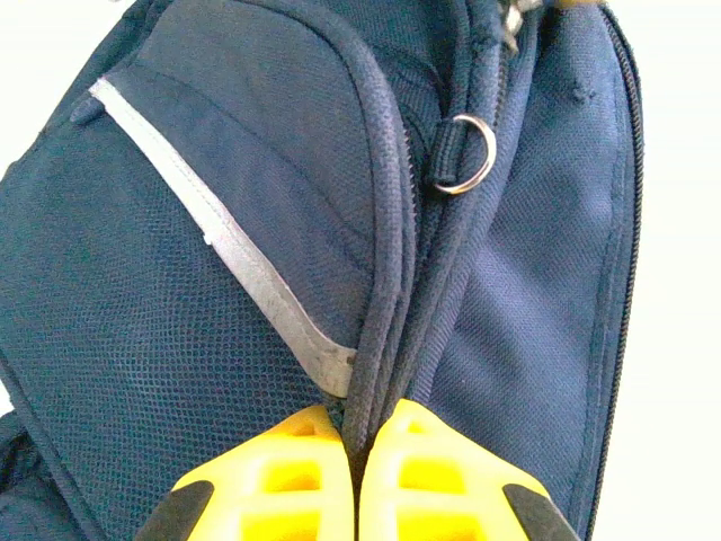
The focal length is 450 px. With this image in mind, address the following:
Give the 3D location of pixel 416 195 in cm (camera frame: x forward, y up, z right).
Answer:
(9.7, 1.7, 1.4)

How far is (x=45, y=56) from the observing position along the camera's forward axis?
394 millimetres

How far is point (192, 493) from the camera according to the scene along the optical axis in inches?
2.40

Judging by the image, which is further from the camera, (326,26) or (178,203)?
(178,203)

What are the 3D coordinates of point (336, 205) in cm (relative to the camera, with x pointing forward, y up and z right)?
(9.8, 1.5, -0.4)

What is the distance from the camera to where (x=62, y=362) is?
14.0 centimetres

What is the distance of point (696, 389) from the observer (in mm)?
156

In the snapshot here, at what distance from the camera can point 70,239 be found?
0.157m

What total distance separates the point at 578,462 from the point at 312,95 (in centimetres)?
12.3

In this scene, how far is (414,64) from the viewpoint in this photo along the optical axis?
112 millimetres

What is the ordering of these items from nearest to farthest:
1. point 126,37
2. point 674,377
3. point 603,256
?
1. point 603,256
2. point 674,377
3. point 126,37

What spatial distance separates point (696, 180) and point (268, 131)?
6.47 inches

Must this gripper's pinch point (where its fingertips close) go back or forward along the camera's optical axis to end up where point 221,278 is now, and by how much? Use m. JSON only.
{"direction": "forward", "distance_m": 0.024}

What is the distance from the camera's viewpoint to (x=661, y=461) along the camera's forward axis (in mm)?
156

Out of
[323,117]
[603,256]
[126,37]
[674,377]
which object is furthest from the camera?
[126,37]

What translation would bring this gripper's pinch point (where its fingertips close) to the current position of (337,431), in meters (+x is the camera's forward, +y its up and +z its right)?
(-0.012, 0.005, -0.004)

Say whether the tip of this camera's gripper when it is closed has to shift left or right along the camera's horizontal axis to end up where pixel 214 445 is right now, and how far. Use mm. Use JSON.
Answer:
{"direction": "left", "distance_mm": 35}

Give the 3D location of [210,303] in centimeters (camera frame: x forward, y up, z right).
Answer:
(11.8, -0.8, -3.8)

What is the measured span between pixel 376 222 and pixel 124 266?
92 mm

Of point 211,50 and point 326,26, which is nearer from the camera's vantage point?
point 326,26

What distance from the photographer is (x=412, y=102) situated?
10.8 cm

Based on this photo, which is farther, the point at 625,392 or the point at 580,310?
the point at 625,392

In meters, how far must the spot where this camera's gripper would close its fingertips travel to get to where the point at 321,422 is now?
0.013

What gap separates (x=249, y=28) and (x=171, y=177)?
49mm

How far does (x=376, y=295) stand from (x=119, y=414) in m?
0.087

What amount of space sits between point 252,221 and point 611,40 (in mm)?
122

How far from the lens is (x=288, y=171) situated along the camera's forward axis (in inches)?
4.33
